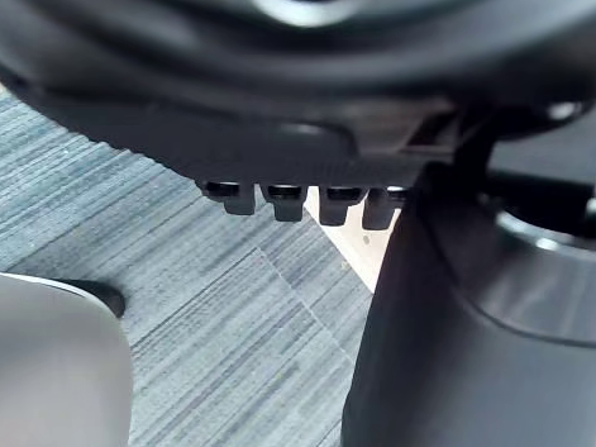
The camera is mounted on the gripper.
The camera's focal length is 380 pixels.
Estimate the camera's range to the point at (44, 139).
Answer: The depth is 0.568m.
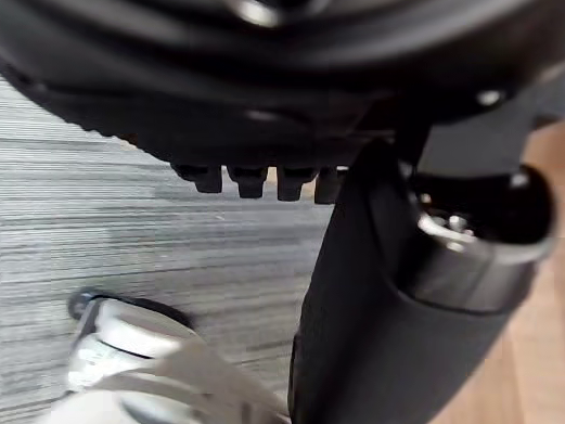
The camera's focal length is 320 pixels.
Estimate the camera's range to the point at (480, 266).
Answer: The depth is 0.045m.
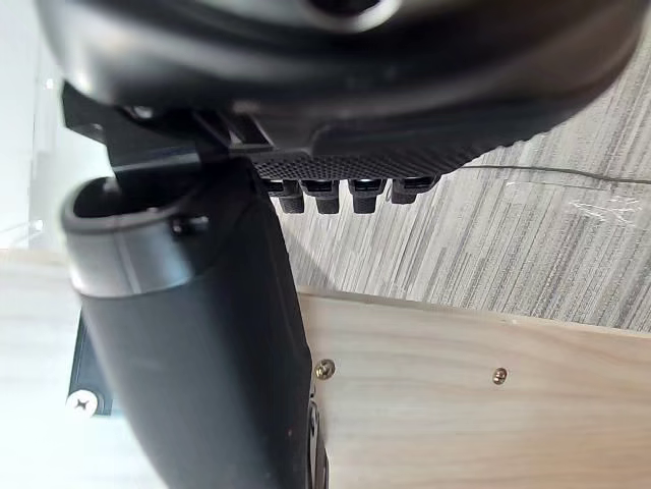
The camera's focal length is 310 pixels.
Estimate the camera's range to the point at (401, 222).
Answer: The depth is 1.212m.
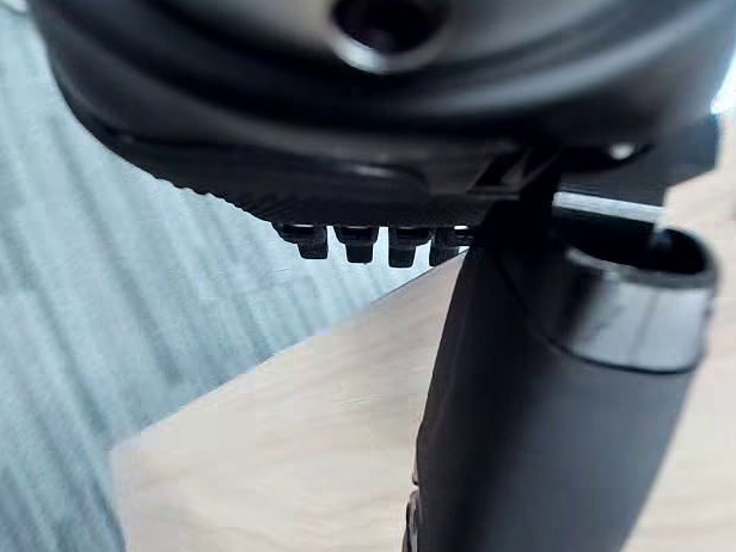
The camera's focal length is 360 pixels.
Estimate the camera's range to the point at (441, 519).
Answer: The depth is 0.065m.
